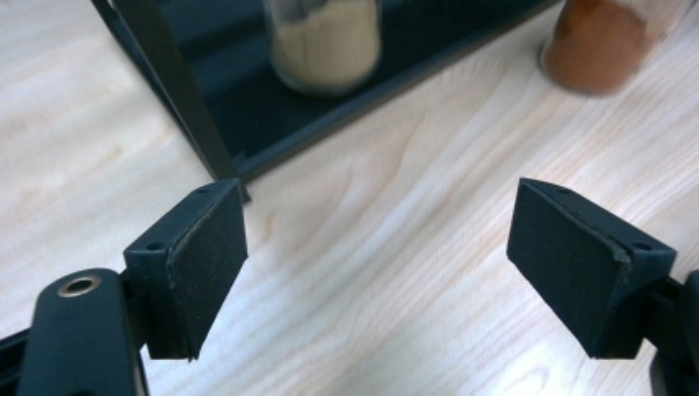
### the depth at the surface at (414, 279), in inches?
7 inches, roughly.

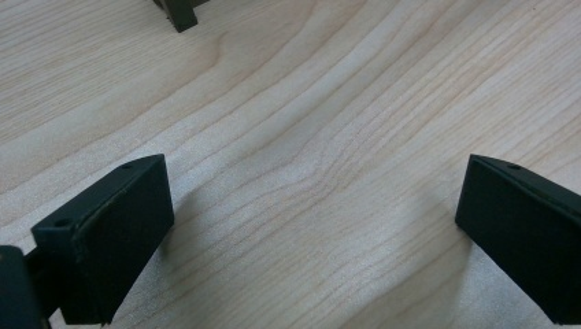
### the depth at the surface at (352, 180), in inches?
4 inches, roughly.

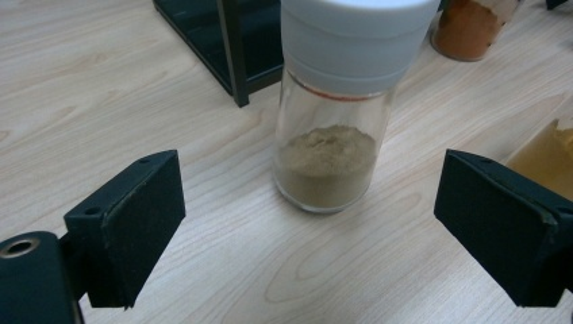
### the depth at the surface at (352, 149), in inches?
6 inches, roughly.

